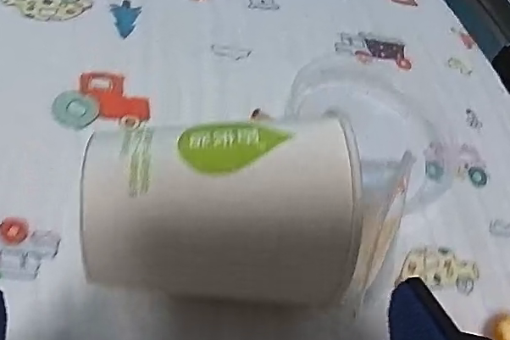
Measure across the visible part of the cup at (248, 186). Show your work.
Physical span ≈ 5.8 cm
Opposite edges: (248, 120), (248, 302)
Span in pixels = 302 - 120 = 182 px
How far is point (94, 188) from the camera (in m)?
0.15
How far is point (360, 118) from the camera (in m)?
0.27
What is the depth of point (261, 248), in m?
0.15
